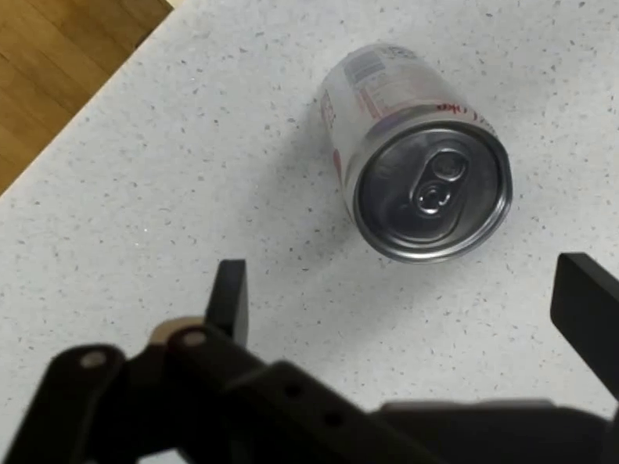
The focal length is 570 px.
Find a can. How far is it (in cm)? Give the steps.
Pixel: (422, 163)
Endpoints: (337, 172), (491, 128)
Size in pixels = √((491 − 337)² + (172 − 128)²) = 160 px
True size ≈ 5.2 cm
Distance = focal length × true size / size in pixels = 570 × 5.2 / 160 = 18.5 cm
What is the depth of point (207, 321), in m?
0.127
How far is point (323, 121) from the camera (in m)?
0.273
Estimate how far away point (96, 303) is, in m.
0.331
